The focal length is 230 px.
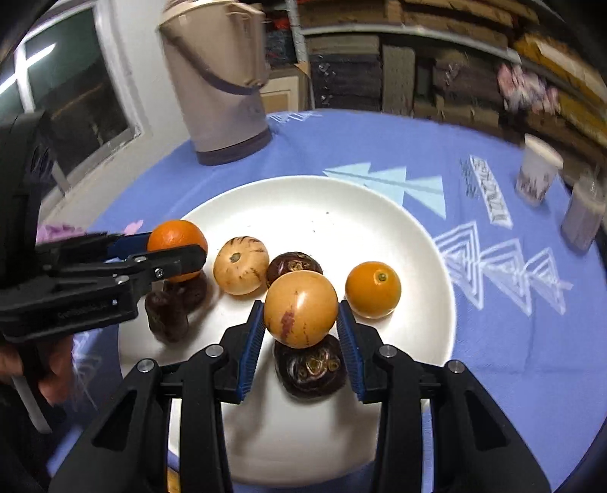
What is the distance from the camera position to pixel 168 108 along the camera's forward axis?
3.450 feet

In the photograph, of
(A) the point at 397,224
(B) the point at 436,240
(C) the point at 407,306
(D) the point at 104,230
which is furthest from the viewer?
(D) the point at 104,230

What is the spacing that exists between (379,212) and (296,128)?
0.324 meters

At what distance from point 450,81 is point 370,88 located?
432 mm

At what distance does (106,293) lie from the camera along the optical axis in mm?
71

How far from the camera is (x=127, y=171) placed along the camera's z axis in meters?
0.985

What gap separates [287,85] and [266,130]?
0.920 metres

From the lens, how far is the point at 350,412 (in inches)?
4.41

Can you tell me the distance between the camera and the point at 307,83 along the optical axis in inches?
41.33

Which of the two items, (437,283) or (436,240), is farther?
(436,240)

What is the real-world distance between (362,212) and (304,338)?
0.137 metres

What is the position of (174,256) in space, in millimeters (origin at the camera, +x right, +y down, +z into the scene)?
(-76, 4, 128)

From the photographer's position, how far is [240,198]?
9.39 inches

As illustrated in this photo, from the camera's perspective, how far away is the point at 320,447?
0.099 m

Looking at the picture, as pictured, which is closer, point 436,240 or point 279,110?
point 436,240

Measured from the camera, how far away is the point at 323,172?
0.303 metres

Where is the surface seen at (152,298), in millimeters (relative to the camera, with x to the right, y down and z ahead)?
(-111, 37, 148)
